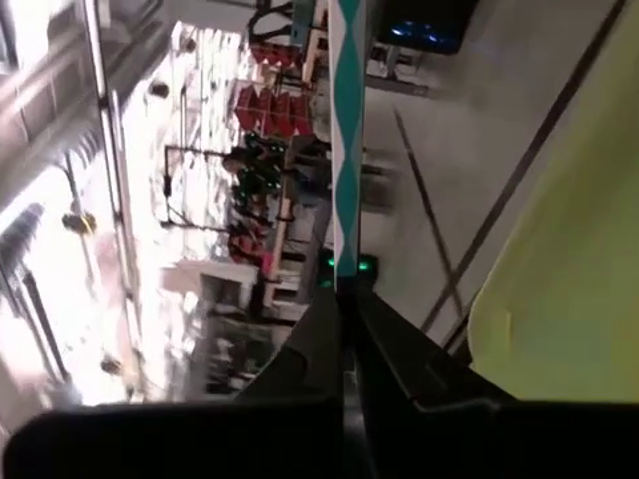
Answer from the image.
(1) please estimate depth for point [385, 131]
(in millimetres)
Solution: 3999 millimetres from the camera.
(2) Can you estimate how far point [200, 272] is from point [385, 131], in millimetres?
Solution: It comes to 2251 millimetres.
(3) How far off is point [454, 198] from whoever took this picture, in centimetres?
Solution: Maybe 250.7 centimetres.
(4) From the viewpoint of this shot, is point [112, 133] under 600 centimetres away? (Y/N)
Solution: Y
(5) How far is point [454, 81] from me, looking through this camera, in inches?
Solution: Roughly 104.1 inches.
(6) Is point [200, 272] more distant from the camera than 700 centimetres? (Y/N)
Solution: N
